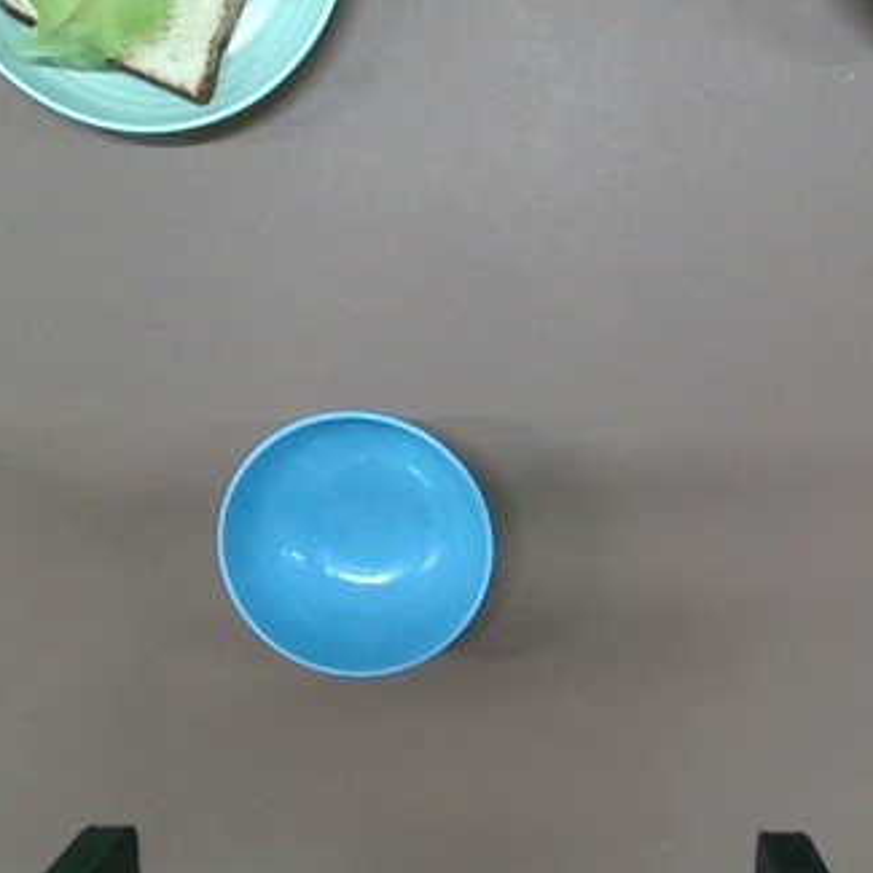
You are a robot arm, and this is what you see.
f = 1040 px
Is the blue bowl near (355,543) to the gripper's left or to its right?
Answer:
left
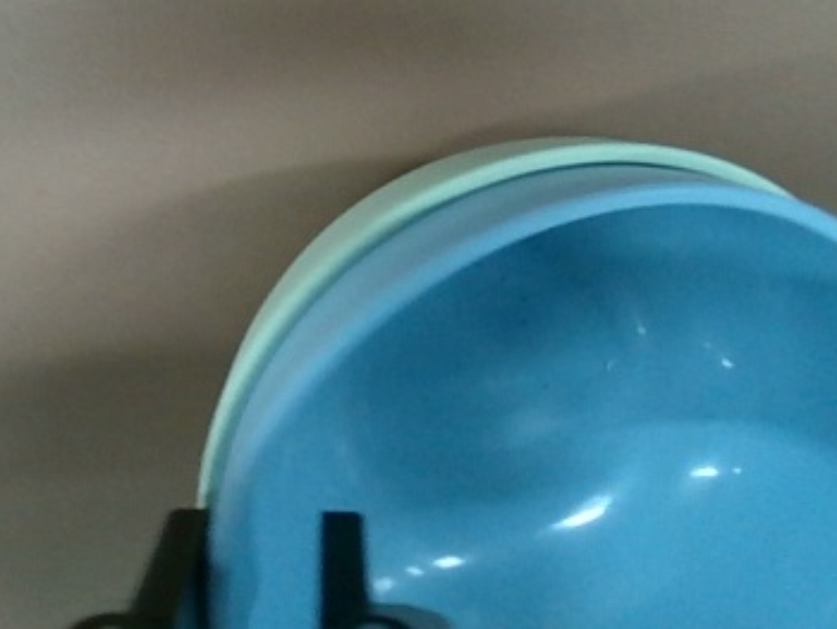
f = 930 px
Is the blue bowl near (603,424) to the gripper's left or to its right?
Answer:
right
